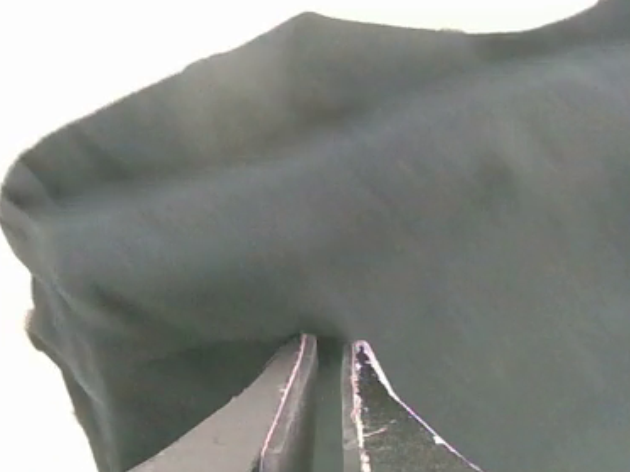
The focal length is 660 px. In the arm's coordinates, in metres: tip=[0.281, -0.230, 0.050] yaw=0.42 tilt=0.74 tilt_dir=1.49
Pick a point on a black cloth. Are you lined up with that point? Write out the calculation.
Black cloth: at (507, 208)
Going straight down, the gripper lands at: (312, 337)
Gap right in the image ≈ 0.057 m
Gap up in the image ≈ 0.027 m
Image right, in the arm's axes = (cos(yaw), sin(yaw)) = (cos(0.42), sin(0.42)) = (0.913, 0.408)
Image up, in the arm's axes = (-sin(yaw), cos(yaw)) = (-0.408, 0.913)
Move = gap right × image right + gap up × image up = 0.057 × (0.913, 0.408) + 0.027 × (-0.408, 0.913) = (0.041, 0.048) m
Target = tip + move = (0.281, -0.230) + (0.041, 0.048) = (0.322, -0.182) m
Length of the move = √(0.041² + 0.048²) = 0.063 m
Lined up (within 0.02 m)? 0.063 ≥ 0.02, so no
